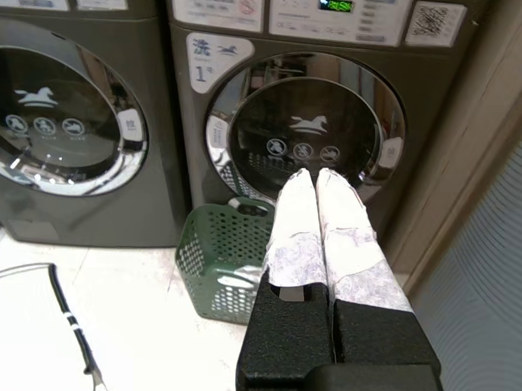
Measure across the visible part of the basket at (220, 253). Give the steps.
Physical size ≈ 40.0 cm
Edges: (206, 317), (233, 199)
Apparent size = √((233 − 206)² + (317 − 199)²) = 121 px
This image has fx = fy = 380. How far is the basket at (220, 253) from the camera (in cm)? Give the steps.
Depth = focal length × physical size / apparent size = 380 × 40.0 / 121 = 125.6 cm
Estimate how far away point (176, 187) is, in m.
1.224
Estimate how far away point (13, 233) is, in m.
1.347
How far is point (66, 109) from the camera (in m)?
0.986
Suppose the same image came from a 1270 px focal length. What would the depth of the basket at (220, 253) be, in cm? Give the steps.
Depth = focal length × physical size / apparent size = 1270 × 40.0 / 121 = 419.8 cm
